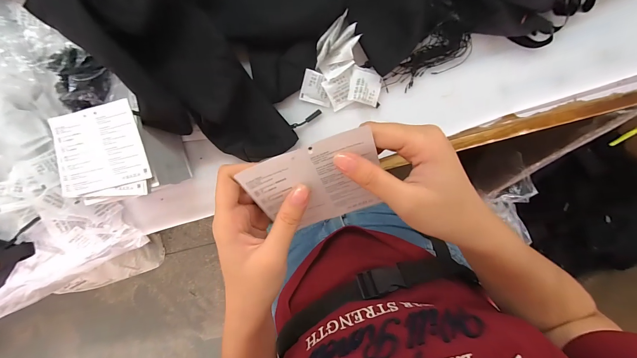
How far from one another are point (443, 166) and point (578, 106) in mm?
322

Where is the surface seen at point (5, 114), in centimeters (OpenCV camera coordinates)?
(-40.0, -8.2, 34.6)

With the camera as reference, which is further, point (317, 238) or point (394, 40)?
point (317, 238)

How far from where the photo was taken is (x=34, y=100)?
37.8cm

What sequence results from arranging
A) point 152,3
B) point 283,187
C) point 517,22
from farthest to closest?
point 517,22 → point 152,3 → point 283,187

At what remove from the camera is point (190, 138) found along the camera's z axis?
393 mm

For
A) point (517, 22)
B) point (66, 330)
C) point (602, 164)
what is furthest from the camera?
point (66, 330)

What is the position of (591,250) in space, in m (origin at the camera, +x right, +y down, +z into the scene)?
(0.786, 0.205, 0.780)

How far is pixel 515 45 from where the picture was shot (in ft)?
1.145

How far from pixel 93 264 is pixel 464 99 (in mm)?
604

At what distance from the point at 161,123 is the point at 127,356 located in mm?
1538

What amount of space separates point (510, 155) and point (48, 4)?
72.8 centimetres

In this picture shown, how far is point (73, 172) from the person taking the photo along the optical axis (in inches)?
12.60

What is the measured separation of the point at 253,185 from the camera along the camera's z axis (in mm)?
201

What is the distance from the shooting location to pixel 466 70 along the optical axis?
358 mm

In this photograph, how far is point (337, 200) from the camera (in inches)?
9.19

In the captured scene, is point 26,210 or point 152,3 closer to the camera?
point 152,3

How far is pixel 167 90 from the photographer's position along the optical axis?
308 millimetres

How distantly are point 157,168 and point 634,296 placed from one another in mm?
1277

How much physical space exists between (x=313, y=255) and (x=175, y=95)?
25.4 centimetres

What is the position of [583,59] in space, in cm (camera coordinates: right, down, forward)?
(33.9, -15.3, 34.6)

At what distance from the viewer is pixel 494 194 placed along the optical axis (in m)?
0.540

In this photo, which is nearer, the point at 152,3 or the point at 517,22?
the point at 152,3
